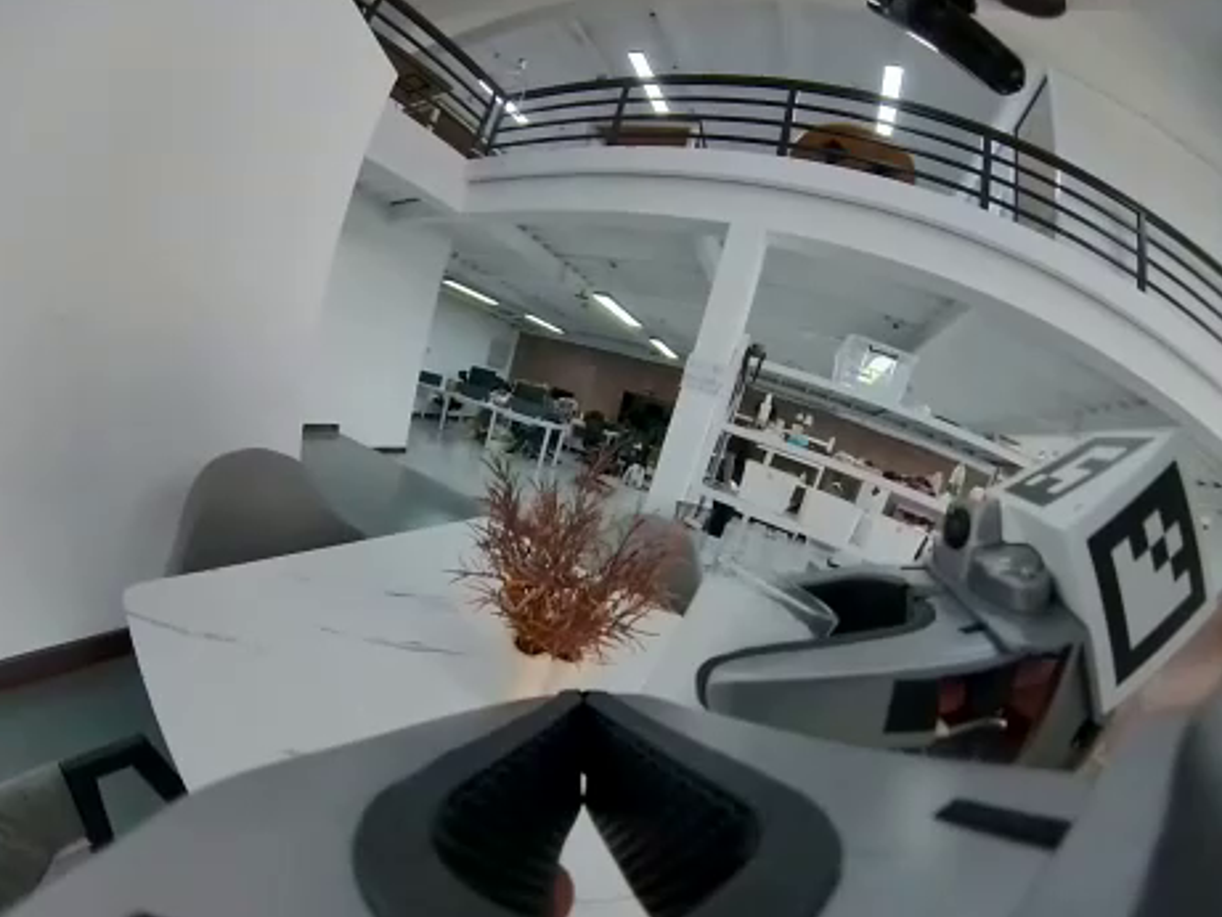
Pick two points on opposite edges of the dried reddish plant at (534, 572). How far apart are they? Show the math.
Real size ≈ 14.0 cm
Endpoints: (492, 608), (604, 515)
Apparent size = sqrt((604 - 492)^2 + (608 - 515)^2) = 146 px
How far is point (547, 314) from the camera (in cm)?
476.2
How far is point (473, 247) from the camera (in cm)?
433.3
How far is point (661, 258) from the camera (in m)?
3.390
